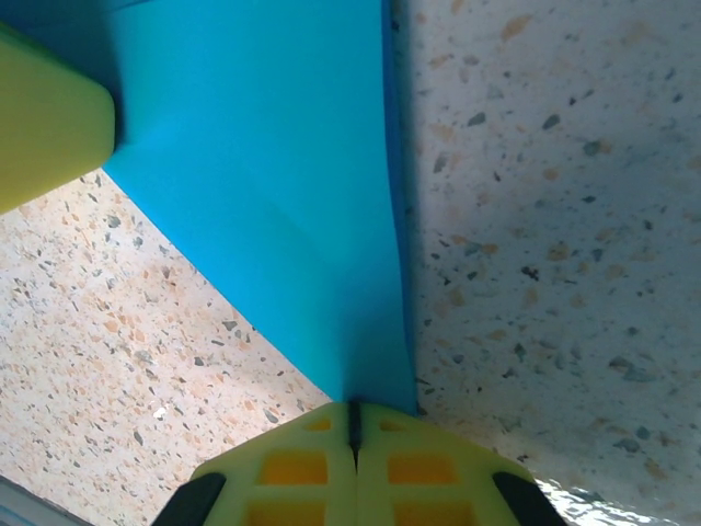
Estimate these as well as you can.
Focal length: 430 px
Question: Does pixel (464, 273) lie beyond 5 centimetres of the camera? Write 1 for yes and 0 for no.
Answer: 1

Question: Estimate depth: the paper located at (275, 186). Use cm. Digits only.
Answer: 7.9

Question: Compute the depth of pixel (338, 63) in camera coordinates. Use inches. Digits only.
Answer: 2.6

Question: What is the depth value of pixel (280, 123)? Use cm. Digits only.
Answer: 7.4

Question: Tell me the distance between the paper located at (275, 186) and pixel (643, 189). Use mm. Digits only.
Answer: 58

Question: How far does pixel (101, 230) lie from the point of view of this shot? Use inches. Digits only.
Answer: 4.1

